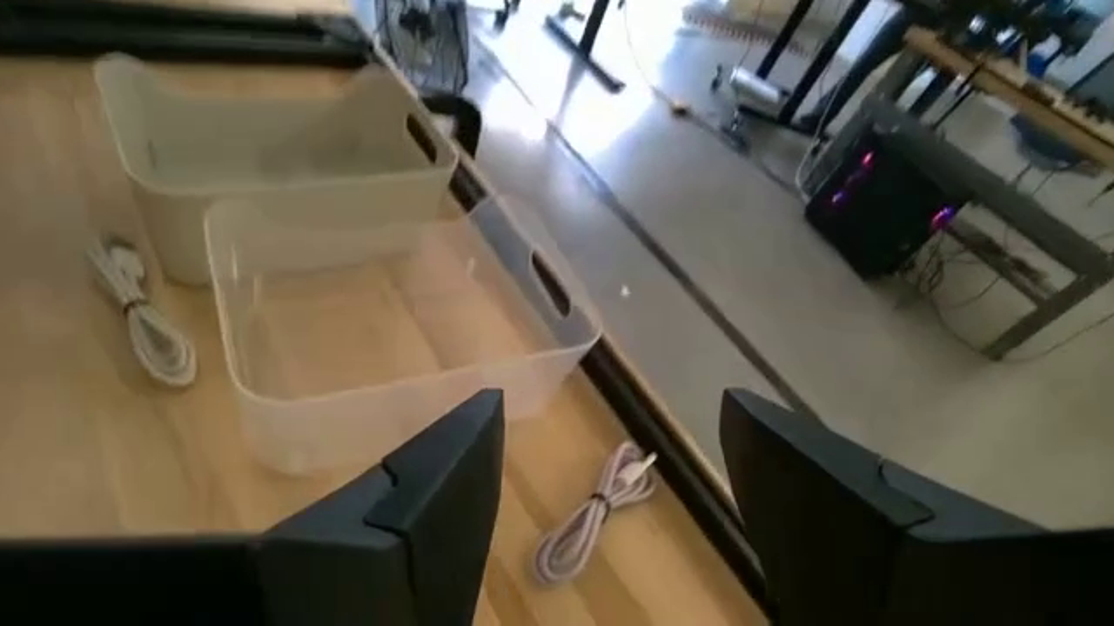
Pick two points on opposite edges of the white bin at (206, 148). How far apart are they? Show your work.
Actual span ≈ 20.2 cm
Edge pixels: (130, 177), (410, 93)
Apparent span = √((410 - 130)² + (177 - 93)²) = 292 px
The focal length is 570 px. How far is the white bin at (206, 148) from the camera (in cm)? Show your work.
Depth = focal length × actual span / apparent span = 570 × 20.2 / 292 = 39.4 cm
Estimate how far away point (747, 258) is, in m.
2.338
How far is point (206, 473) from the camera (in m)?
0.283
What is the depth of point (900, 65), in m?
2.740
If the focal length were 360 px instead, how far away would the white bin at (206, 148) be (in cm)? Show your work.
Depth = focal length × actual span / apparent span = 360 × 20.2 / 292 = 24.9 cm
